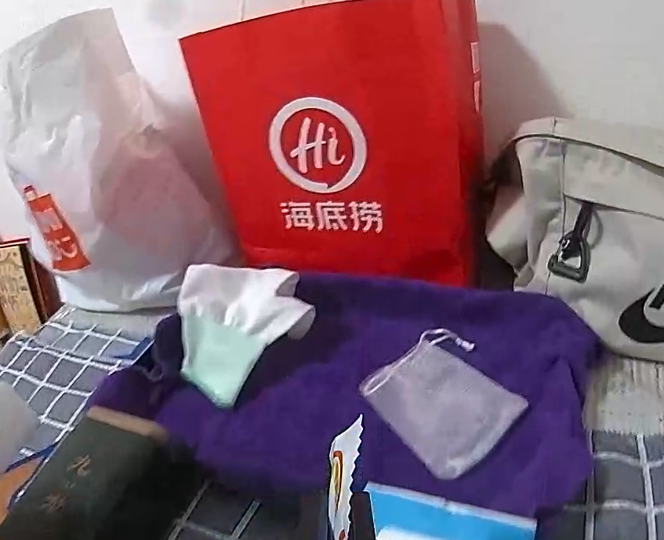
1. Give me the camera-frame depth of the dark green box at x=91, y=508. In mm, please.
roughly 225 millimeters
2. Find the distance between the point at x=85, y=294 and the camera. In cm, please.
roughly 51.0 centimeters
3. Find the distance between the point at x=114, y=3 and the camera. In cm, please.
roughly 50.3 centimeters
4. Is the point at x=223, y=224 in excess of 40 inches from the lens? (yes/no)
no
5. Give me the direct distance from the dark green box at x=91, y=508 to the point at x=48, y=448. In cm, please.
roughly 17.2 centimeters
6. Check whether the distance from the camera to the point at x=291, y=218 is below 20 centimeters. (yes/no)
no
